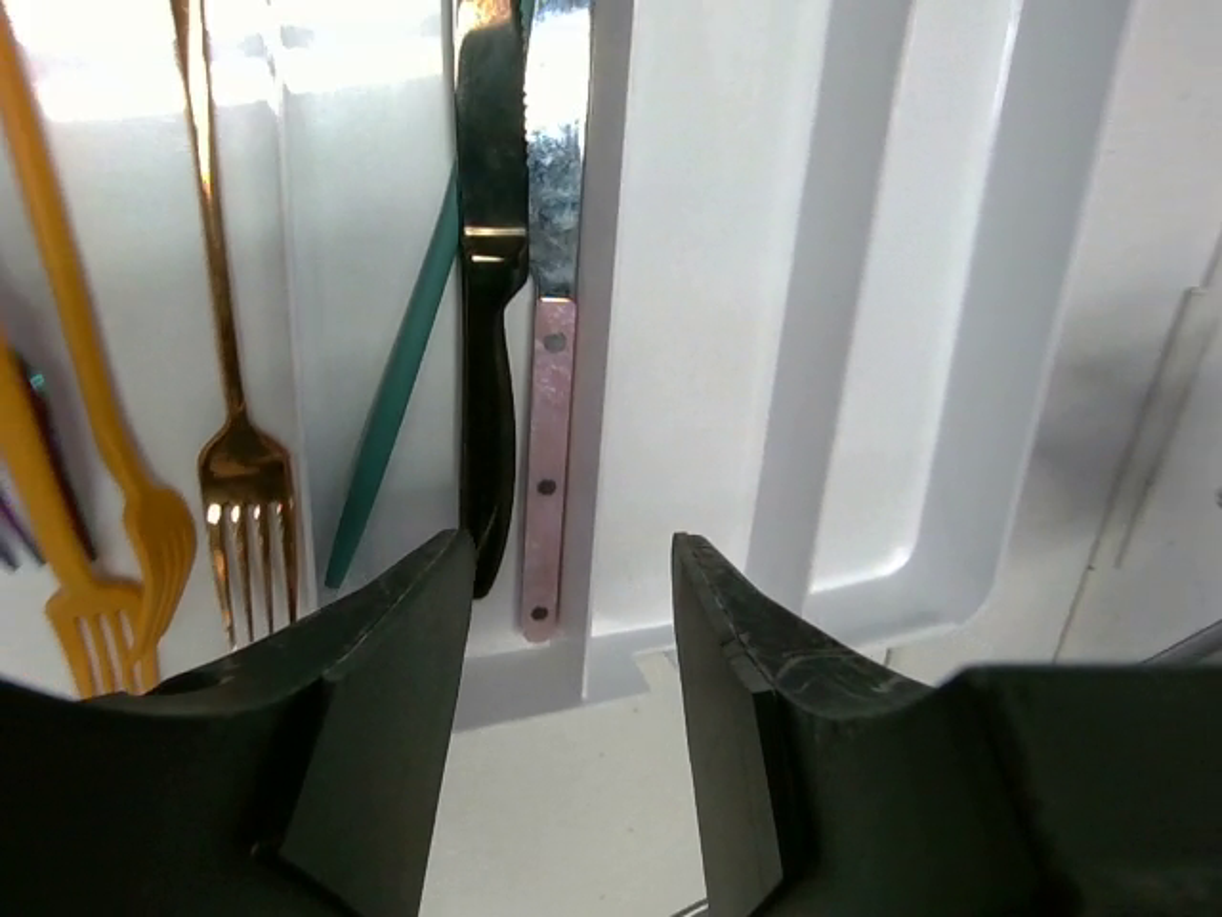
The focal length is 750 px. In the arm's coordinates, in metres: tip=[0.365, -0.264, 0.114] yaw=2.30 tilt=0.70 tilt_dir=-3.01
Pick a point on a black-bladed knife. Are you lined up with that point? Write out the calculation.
Black-bladed knife: pixel (489, 56)
Spot straight below the gripper: (454, 435)
Offset right in the image ≈ 0.013 m
Offset up in the image ≈ 0.102 m
Image right, in the arm's axes = (cos(yaw), sin(yaw)) = (cos(2.30), sin(2.30)) = (-0.666, 0.746)
Image up, in the arm's axes = (-sin(yaw), cos(yaw)) = (-0.746, -0.666)
Move = offset right · image right + offset up · image up = 0.013 · (-0.666, 0.746) + 0.102 · (-0.746, -0.666) = (-0.085, -0.058) m
Goal = tip + move = (0.365, -0.264) + (-0.085, -0.058) = (0.280, -0.322) m
Distance to move = √((-0.085)² + (-0.058)²) = 0.103 m
Lined up (within 0.02 m)? 0.103 ≥ 0.02, so no
